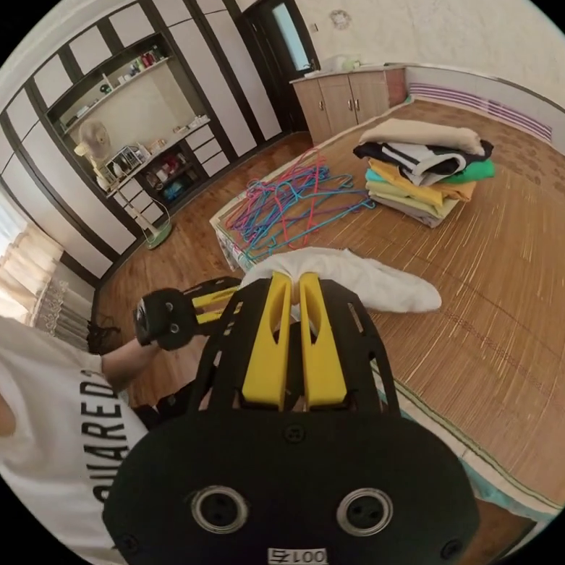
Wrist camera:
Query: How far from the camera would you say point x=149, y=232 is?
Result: About 236 centimeters.
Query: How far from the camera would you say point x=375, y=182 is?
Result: About 52 centimeters.
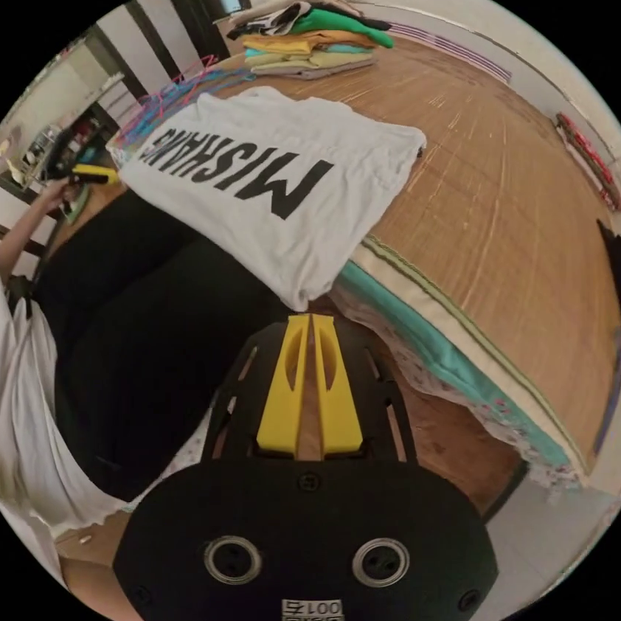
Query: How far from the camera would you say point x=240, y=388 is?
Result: About 7 centimeters.
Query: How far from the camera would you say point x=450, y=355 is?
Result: About 20 centimeters.
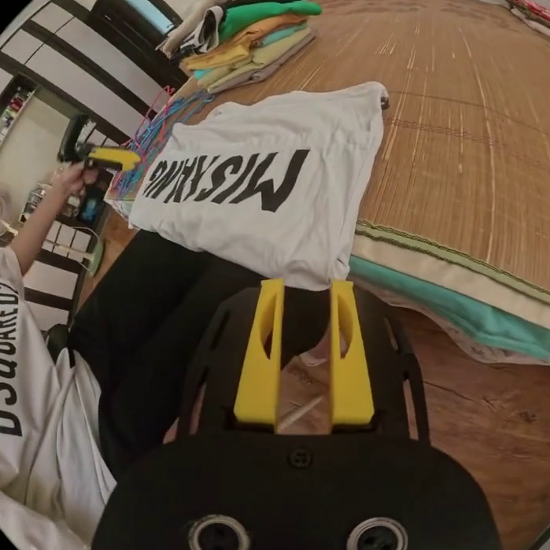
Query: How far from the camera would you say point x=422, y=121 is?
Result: About 21 centimeters.
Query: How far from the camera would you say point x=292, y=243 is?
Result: About 20 centimeters.
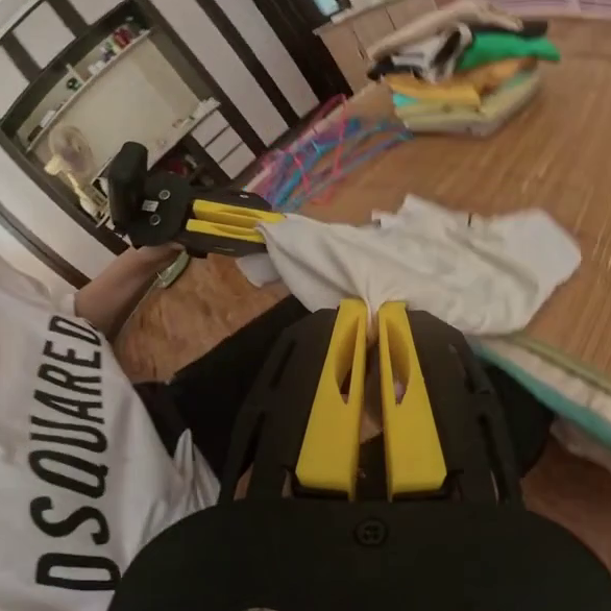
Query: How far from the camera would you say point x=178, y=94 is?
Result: About 250 centimeters.
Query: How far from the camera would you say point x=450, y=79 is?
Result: About 40 centimeters.
